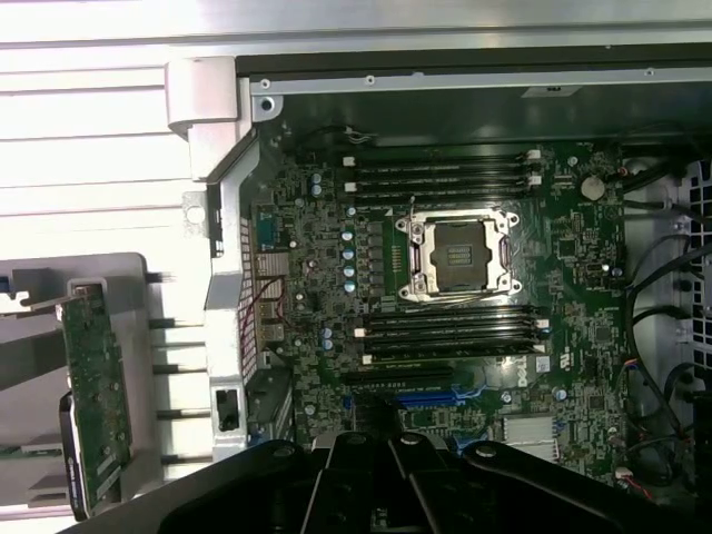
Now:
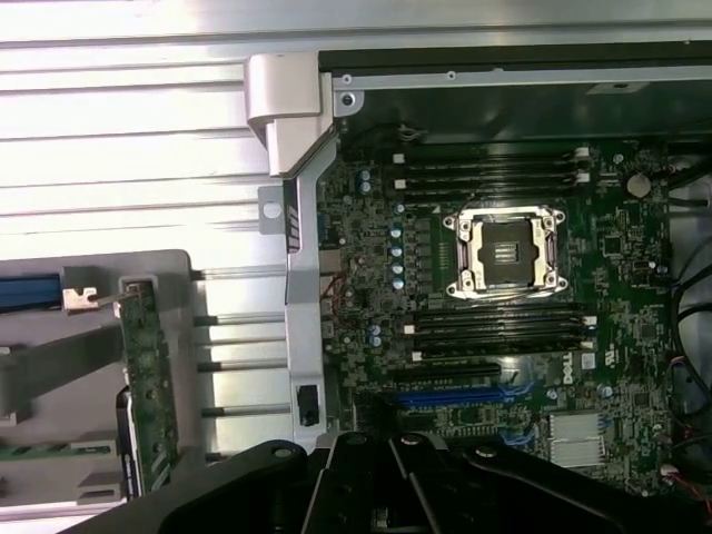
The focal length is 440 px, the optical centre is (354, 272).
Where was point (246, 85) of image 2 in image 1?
[166, 90]
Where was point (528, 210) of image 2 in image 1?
[481, 213]
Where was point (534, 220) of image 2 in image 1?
[487, 223]
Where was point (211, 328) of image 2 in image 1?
[167, 331]
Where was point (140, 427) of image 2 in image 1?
[84, 430]
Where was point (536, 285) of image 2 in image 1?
[490, 288]
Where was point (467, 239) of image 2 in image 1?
[420, 242]
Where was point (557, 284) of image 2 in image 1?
[511, 287]
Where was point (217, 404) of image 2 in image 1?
[173, 406]
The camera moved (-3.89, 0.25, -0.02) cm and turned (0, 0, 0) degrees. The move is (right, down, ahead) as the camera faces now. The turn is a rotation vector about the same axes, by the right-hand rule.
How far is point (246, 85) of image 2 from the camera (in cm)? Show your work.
In image 1: (166, 90)
Lens distortion: small
Corrected for the turn = (166, 90) rotated by (0, 0, 0) degrees = (166, 90)
Shift in x = 166 − 246 = -80 px
Pixels from centre = 166 − 354 = -188 px
Depth = (focal length × move right − pixels from centre × move ahead) ÷ shift = (440 × (-3.89) − (-188) × (-0.02)) ÷ (-80) = (-1711.6 − 3.76) ÷ (-80) = -1715.36 ÷ (-80) = 21.4 cm
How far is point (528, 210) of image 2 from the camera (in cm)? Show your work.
In image 1: (481, 213)
Lens distortion: small
Corrected for the turn = (481, 213) rotated by (0, 0, 0) degrees = (481, 213)
Shift in x = 481 − 528 = -47 px
Pixels from centre = 481 − 354 = 127 px
Depth = (focal length × move right − pixels from centre × move ahead) ÷ shift = (440 × (-3.89) − 127 × (-0.02)) ÷ (-47) = (-1711.6 − (-2.54)) ÷ (-47) = -1709.06 ÷ (-47) = 36.4 cm
